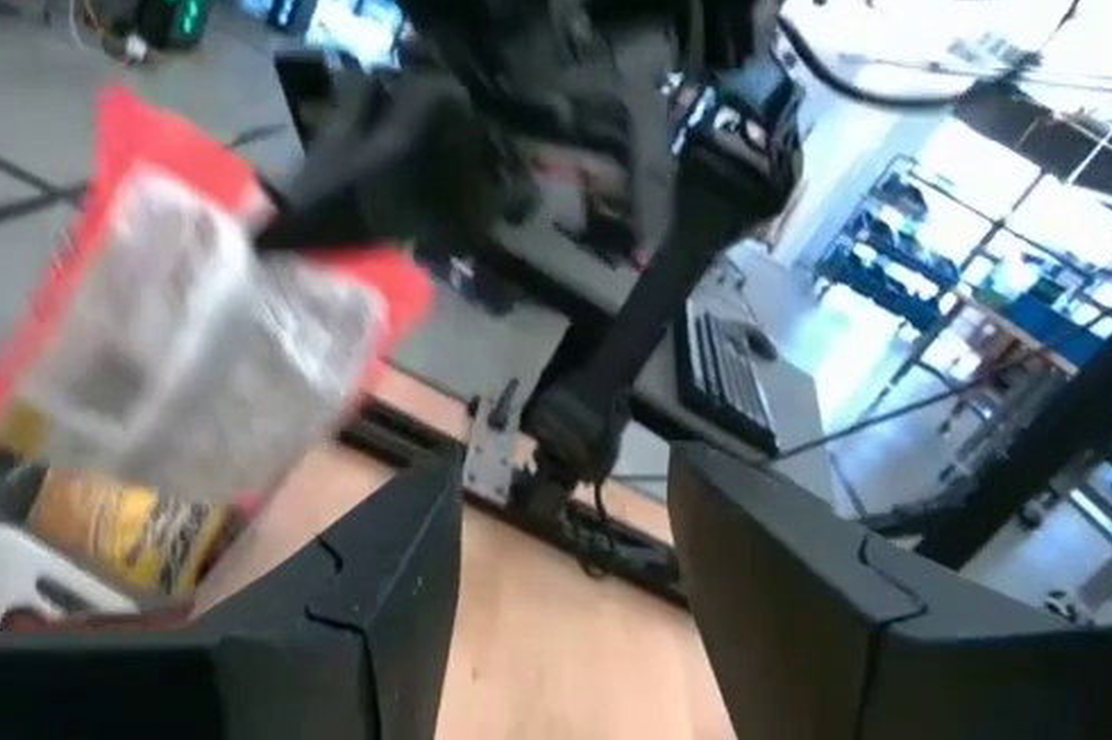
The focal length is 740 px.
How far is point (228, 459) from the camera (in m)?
0.249
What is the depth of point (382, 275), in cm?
25.6
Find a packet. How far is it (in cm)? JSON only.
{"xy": [184, 364], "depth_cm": 22.0}
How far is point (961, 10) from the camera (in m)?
4.254
